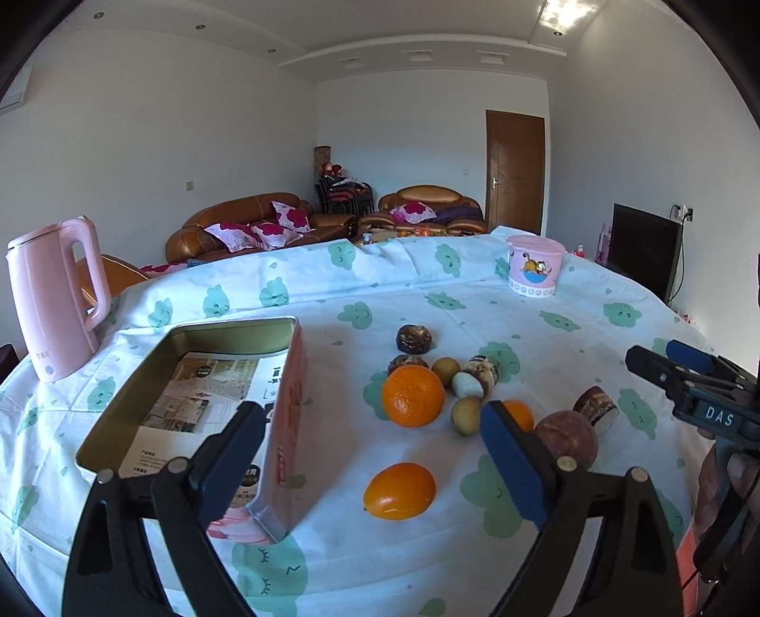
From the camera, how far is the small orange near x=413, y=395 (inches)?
Roughly 7.6 in.
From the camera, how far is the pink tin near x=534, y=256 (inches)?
Roughly 15.0 in.
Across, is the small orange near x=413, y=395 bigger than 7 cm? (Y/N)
N.
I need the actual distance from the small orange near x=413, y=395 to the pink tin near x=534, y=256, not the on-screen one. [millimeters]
Roughly 326 mm.
